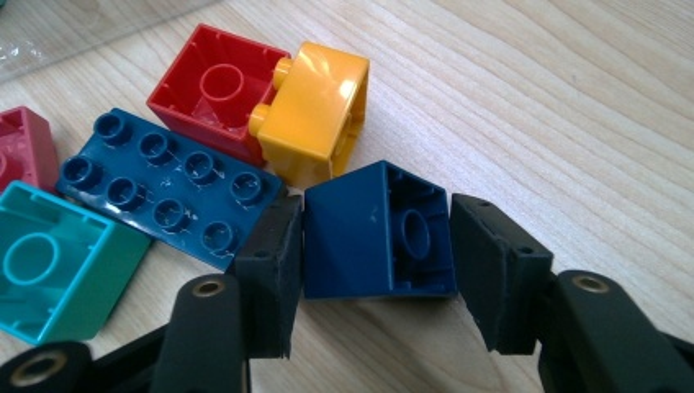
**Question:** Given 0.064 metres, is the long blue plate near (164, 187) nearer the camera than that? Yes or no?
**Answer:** No

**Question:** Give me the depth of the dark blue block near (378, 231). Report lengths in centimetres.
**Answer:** 7.3 centimetres

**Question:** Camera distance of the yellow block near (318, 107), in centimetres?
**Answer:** 9.1 centimetres

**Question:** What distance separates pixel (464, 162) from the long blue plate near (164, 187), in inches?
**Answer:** 3.7 inches

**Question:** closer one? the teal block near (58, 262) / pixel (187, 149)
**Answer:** The teal block near (58, 262)

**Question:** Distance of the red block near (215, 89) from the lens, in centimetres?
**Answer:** 10.8 centimetres

